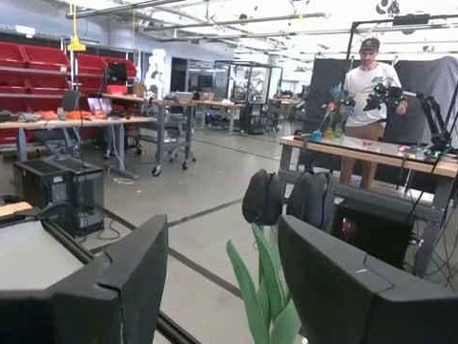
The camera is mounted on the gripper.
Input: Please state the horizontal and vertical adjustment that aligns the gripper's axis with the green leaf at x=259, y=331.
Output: 0.039 m right, then 0.147 m down.
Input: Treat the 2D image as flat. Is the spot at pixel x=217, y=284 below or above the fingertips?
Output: Below.
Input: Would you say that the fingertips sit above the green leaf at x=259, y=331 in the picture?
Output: Yes.
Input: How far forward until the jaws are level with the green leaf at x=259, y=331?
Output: 0.089 m.
